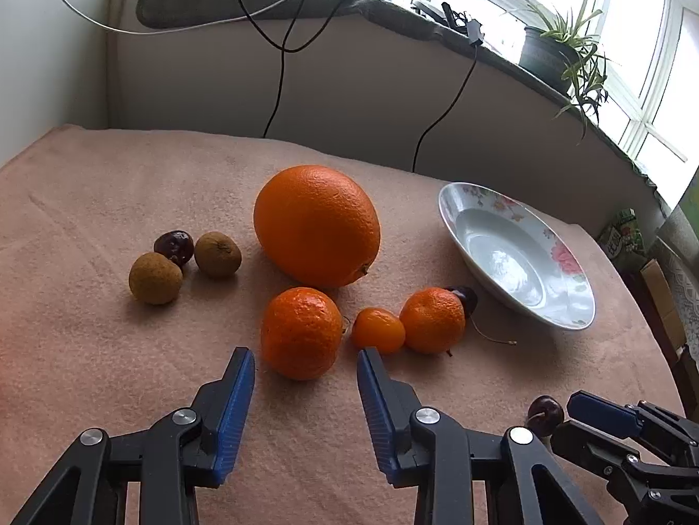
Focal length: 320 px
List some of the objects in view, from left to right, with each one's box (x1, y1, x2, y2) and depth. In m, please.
- brown longan fruit: [129, 252, 183, 305], 0.145 m
- brown longan fruit: [194, 231, 242, 279], 0.169 m
- large orange fruit: [254, 165, 380, 288], 0.155 m
- large orange fruit: [261, 287, 342, 380], 0.127 m
- large orange fruit: [351, 308, 406, 355], 0.156 m
- large orange fruit: [399, 287, 465, 353], 0.155 m
- white floral plate: [439, 182, 595, 330], 0.264 m

